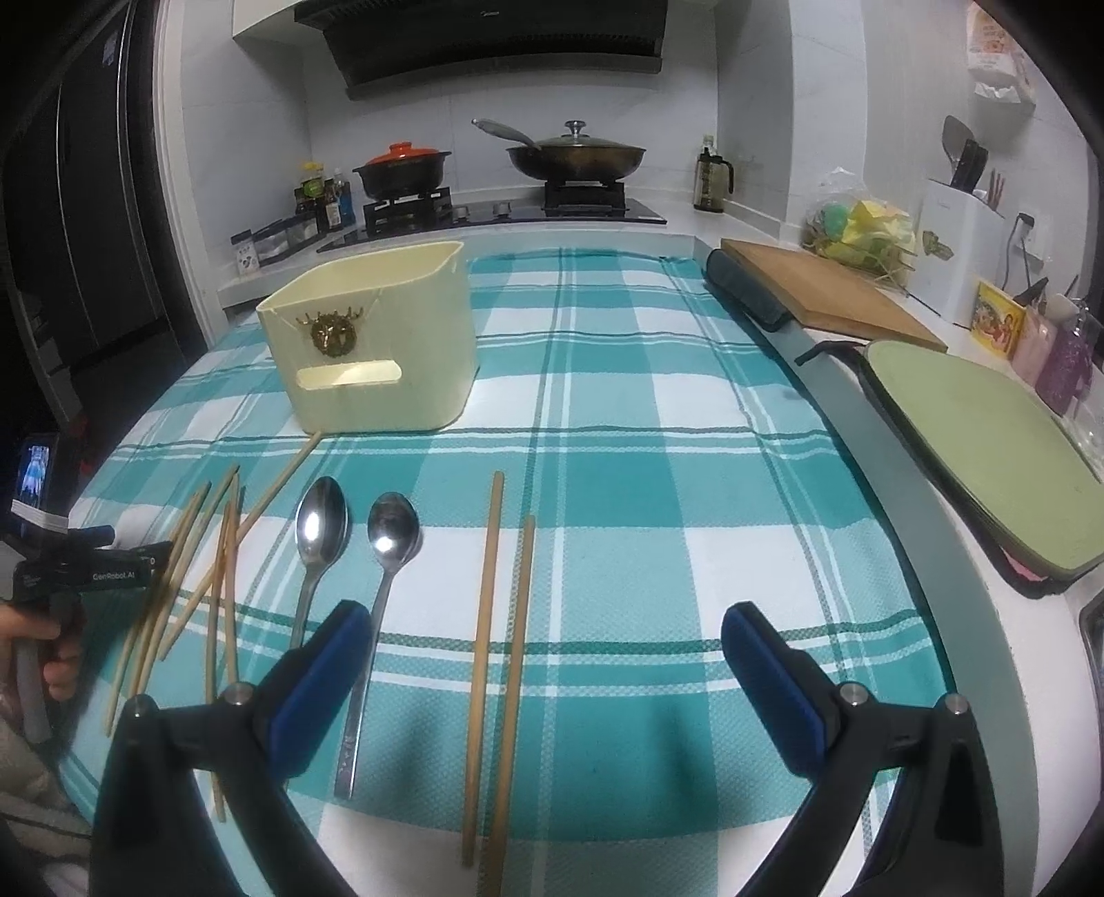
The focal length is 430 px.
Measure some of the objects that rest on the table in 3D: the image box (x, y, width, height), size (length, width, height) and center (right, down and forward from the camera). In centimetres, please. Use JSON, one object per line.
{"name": "metal spoon", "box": [290, 477, 59, 172], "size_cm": [10.6, 3.3, 2.4], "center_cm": [-14.2, 6.3, 22.0]}

